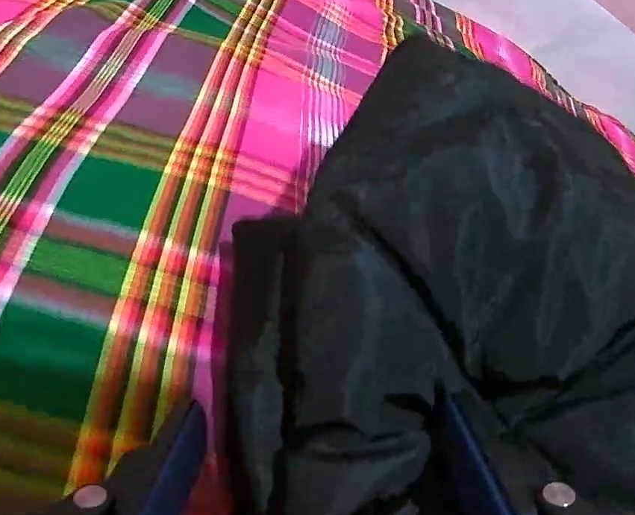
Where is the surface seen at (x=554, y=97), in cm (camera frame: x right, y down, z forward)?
(35.6, -24.6, 59.6)

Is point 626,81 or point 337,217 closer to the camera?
point 337,217

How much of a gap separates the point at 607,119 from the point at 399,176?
772 millimetres

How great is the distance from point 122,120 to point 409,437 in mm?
186

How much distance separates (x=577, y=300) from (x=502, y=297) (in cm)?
2.2

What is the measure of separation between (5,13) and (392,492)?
320 millimetres

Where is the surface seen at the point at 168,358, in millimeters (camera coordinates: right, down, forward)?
(-46, 31, 134)

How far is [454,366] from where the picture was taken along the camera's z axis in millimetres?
112

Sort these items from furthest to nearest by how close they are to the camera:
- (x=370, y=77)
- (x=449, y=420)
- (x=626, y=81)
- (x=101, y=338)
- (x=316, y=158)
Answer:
(x=626, y=81) > (x=370, y=77) > (x=316, y=158) > (x=101, y=338) > (x=449, y=420)

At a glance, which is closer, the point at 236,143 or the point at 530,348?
the point at 530,348

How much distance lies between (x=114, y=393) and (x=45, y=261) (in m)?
0.053

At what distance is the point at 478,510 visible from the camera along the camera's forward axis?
72mm

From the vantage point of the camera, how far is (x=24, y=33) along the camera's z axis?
0.671ft

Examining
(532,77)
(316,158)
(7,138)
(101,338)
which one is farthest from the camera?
(532,77)

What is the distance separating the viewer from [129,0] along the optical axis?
0.902 feet

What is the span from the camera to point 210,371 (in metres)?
0.138

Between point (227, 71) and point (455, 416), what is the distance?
0.800 ft

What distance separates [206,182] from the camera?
192 millimetres

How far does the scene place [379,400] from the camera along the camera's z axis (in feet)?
0.328

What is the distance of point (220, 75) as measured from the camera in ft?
0.851

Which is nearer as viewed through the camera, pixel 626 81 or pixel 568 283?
pixel 568 283

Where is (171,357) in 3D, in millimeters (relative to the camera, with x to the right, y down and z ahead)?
(-45, 31, 135)

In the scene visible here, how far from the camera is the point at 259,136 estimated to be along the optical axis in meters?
0.232
